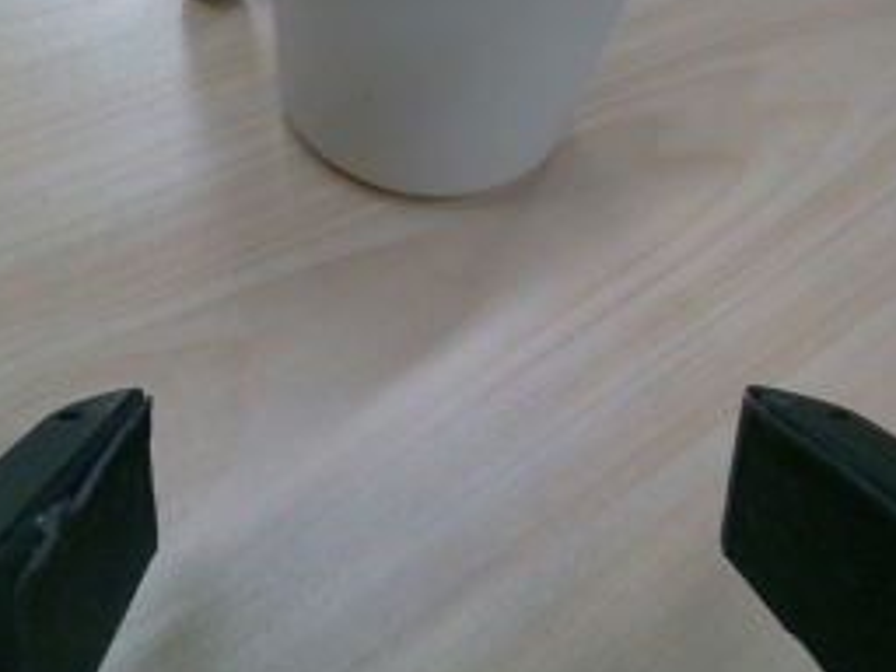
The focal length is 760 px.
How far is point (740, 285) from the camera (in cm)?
17.2
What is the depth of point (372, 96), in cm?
14.7
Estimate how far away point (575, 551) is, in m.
0.140
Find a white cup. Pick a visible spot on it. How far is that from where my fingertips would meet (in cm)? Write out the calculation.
Where the fingertips would meet: pixel (429, 432), depth ~ 11.4 cm
White cup: pixel (439, 54), depth ~ 13.3 cm
Ahead = object depth - fingertip depth = 13.3 - 11.4 = 1.9 cm
Right of the fingertips ~ 0.4 cm
Down from the fingertips ~ -6.5 cm
Distance = sqrt(ahead**2 + right**2 + down**2) = sqrt(1.9**2 + 0.4**2 + (-6.5)**2) = 6.8 cm
